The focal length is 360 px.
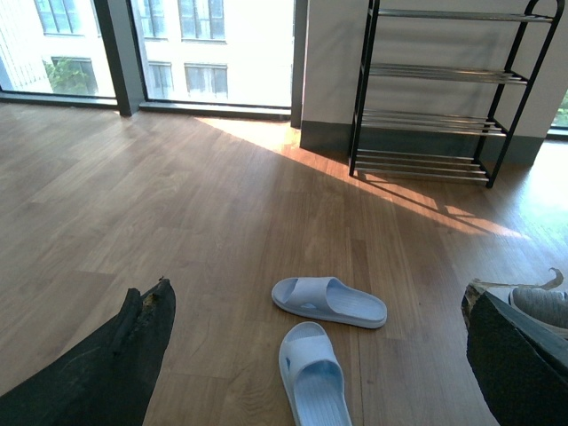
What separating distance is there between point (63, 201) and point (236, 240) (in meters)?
0.582

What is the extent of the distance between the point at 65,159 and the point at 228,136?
64.2 centimetres

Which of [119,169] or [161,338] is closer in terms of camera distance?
[161,338]

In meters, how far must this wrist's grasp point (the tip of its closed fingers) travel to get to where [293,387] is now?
0.524

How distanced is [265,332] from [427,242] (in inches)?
19.76

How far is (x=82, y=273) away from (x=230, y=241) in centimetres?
34.5

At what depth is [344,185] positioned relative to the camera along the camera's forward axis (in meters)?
1.199

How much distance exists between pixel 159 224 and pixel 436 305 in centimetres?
72.1

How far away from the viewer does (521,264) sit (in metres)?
0.860

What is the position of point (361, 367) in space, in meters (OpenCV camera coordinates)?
(0.140, 0.270, 0.633)

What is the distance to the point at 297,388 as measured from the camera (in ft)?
1.831

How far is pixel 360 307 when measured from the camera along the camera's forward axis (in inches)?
28.13

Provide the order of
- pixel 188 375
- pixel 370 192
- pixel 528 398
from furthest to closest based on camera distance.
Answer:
pixel 370 192 > pixel 188 375 > pixel 528 398

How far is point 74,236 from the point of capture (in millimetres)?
921

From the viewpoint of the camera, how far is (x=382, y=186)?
3.914 ft

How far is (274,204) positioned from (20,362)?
2.289 ft

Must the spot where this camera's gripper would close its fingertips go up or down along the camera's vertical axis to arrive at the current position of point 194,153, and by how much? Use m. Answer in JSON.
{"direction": "up", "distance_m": 0.269}

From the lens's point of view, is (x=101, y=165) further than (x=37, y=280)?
Yes

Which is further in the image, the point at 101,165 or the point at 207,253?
the point at 101,165

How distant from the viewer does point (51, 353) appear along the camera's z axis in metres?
0.630

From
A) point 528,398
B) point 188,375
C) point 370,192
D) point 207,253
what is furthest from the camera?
point 370,192

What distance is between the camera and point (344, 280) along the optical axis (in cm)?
80.5

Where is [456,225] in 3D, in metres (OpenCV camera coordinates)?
(0.491, 0.025, 1.001)

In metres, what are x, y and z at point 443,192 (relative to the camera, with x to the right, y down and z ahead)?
(0.531, -0.083, 1.173)

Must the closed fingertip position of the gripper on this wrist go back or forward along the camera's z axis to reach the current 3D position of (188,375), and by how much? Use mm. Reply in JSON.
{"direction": "forward", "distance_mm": 508}

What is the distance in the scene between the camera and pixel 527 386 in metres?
0.075

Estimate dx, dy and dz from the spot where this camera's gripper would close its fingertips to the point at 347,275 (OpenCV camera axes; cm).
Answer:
(13.9, 11.3, 71.7)
